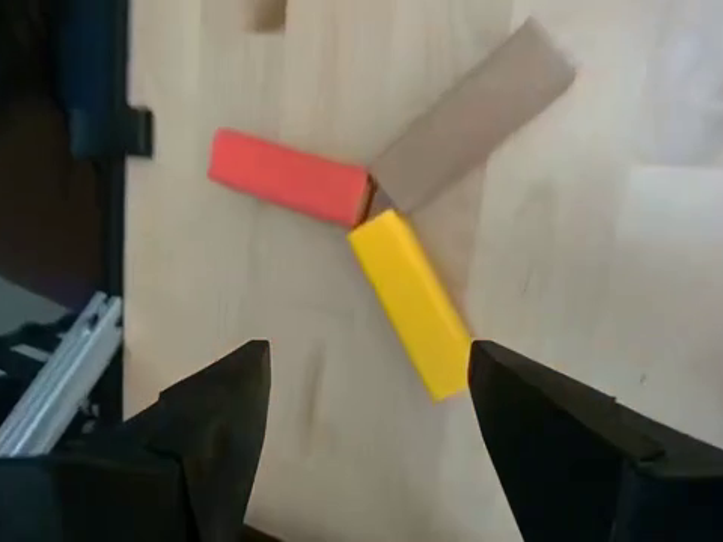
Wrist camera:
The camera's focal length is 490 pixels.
Operator: Which horizontal direction in the camera image points from the red block at pixel (289, 176) toward the yellow block at pixel (410, 324): right or left?
Robot: Right.
Operator: If a crop box centered on the tan block at pixel (470, 113) were slid until it was centered on the red block at pixel (289, 176), would it slide right or left?
Robot: Left.
Operator: Does moving the tan block at pixel (470, 113) to the image centre require increasing its x-coordinate?
Robot: No.
